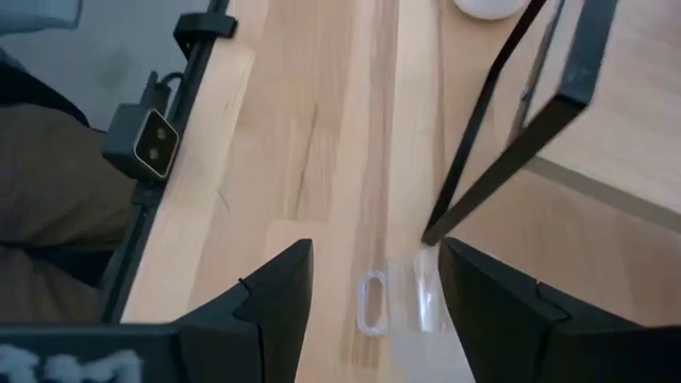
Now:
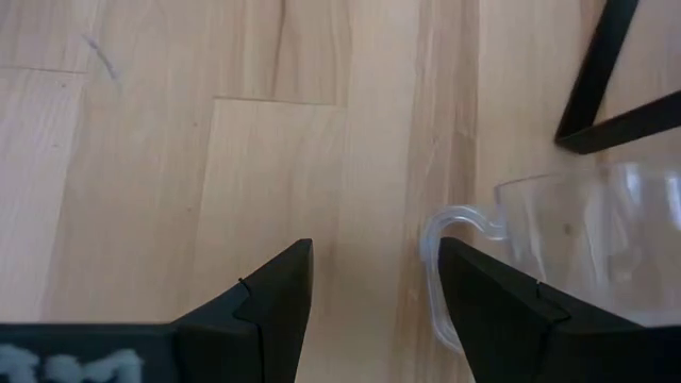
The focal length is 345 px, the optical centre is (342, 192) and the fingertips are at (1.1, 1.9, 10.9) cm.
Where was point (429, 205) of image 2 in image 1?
[362, 270]
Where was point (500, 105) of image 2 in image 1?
[397, 221]
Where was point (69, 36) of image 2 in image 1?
[209, 189]
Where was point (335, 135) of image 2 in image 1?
[322, 236]
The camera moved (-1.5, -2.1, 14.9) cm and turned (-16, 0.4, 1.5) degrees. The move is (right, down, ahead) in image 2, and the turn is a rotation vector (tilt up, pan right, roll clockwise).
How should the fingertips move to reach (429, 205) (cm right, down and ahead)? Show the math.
In image 1: (362, 270)
Lens distortion: small
Without the rotation = (362, 270) rotated by (16, -0.4, -1.5) degrees = (360, 172)
Parallax in x = 360 - 429 = -69 px
Pixels from centre = 360 - 342 = 18 px
Depth = (focal length * move right - pixels from centre * move ahead) / parallax = (345 * (-1.5) - 18 * 14.9) / (-69) = (-517.5 - 268.2) / (-69) = -785.7 / (-69) = 11.4 cm
Right of the camera = (x - centre x) * depth / focal length = (429 - 342) * 11.4 / 345 = 2.9 cm
Down from the camera = (y - centre y) * depth / focal length = (205 - 192) * 11.4 / 345 = 0.4 cm
From the fingertips = (right, down, depth) - fingertips = (2.9, 0.4, 11.4) - (1.1, 1.9, 10.9) = (1.8, -1.5, 0.5) cm
Would closing now pinch that exact spot? maybe
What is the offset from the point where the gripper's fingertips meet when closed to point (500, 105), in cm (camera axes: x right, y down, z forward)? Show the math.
In image 1: (397, 221)
Lens distortion: small
Without the rotation = (397, 221) rotated by (16, -0.4, -1.5) degrees = (395, 122)
Parallax in x = 395 - 500 = -105 px
Pixels from centre = 395 - 342 = 53 px
Depth = (focal length * move right - pixels from centre * move ahead) / parallax = (345 * (-1.5) - 53 * 14.9) / (-105) = (-517.5 - 789.7) / (-105) = -1307.2 / (-105) = 12.4 cm
Right of the camera = (x - centre x) * depth / focal length = (500 - 342) * 12.4 / 345 = 5.7 cm
Down from the camera = (y - centre y) * depth / focal length = (105 - 192) * 12.4 / 345 = -3.1 cm
From the fingertips = (right, down, depth) - fingertips = (5.7, -3.1, 12.4) - (1.1, 1.9, 10.9) = (4.6, -5.0, 1.5) cm
Would closing now pinch that exact spot? no
